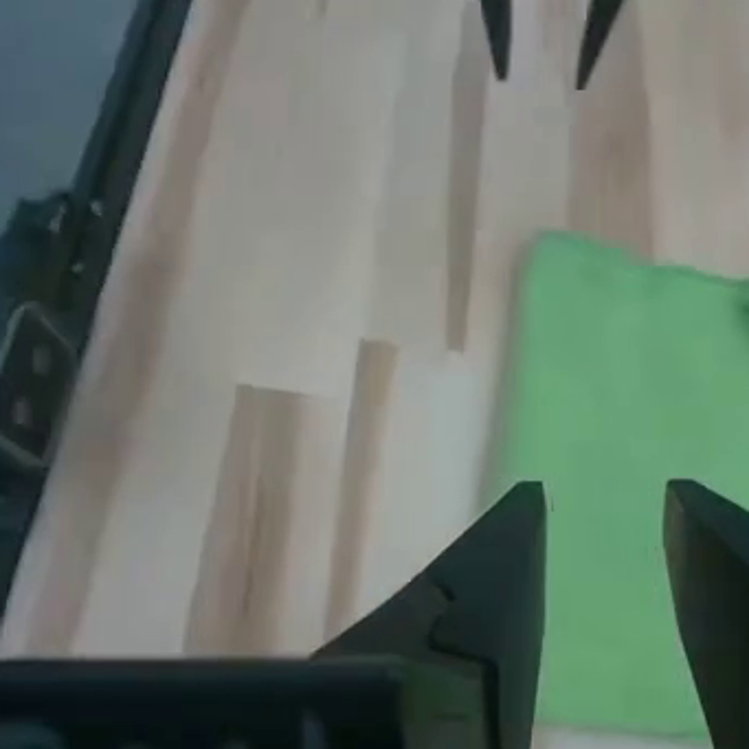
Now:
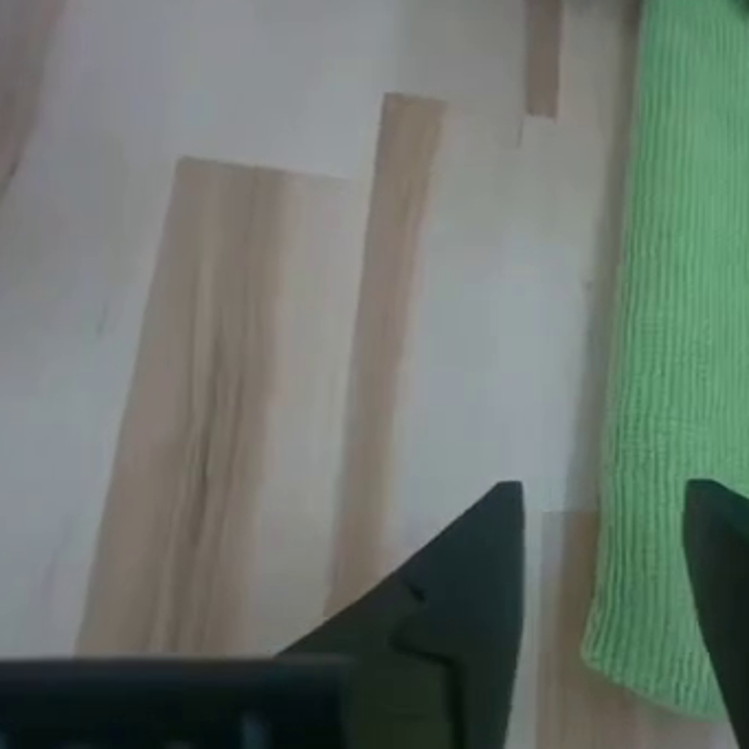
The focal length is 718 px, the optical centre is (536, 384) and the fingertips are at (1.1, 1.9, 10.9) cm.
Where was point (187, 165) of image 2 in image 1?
[243, 388]
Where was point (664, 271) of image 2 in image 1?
[530, 456]
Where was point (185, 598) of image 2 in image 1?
[240, 646]
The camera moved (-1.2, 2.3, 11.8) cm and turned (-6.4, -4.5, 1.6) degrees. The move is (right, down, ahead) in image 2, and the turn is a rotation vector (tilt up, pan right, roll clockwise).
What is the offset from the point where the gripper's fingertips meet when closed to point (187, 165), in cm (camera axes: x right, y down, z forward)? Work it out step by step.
Same point in image 1: (243, 388)
Lens distortion: small
Without the rotation = (243, 388) rotated by (6.4, 4.5, -1.6) degrees = (305, 316)
Disparity in y = 316 - 165 = 151 px
Pixels from centre = 316 - 384 = -68 px
Depth = (focal length * move down - pixels from centre * move ahead) / disparity = (718 * 2.3 - (-68) * 11.8) / 151 = (1651.4 - (-802.4)) / 151 = 2453.8 / 151 = 16.3 cm
Right of the camera = (x - centre x) * depth / focal length = (187 - 536) * 16.3 / 718 = -7.9 cm
Down from the camera = (y - centre y) * depth / focal length = (165 - 384) * 16.3 / 718 = -5.0 cm
From the fingertips = (right, down, depth) - fingertips = (-7.9, -5.0, 16.3) - (1.1, 1.9, 10.9) = (-9.0, -6.9, 5.4) cm
Would the fingertips close on that exact spot? no
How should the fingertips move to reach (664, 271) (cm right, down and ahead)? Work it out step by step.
Same point in image 1: (530, 456)
Lens distortion: small
Without the rotation = (530, 456) rotated by (6.4, 4.5, -1.6) degrees = (587, 375)
Disparity in y = 375 - 271 = 104 px
Pixels from centre = 375 - 384 = -9 px
Depth = (focal length * move down - pixels from centre * move ahead) / disparity = (718 * 2.3 - (-9) * 11.8) / 104 = (1651.4 - (-106.2)) / 104 = 1757.6 / 104 = 16.9 cm
Right of the camera = (x - centre x) * depth / focal length = (664 - 536) * 16.9 / 718 = 3.0 cm
Down from the camera = (y - centre y) * depth / focal length = (271 - 384) * 16.9 / 718 = -2.7 cm
From the fingertips = (right, down, depth) - fingertips = (3.0, -2.7, 16.9) - (1.1, 1.9, 10.9) = (1.9, -4.6, 6.0) cm
Would the fingertips close on that exact spot? no
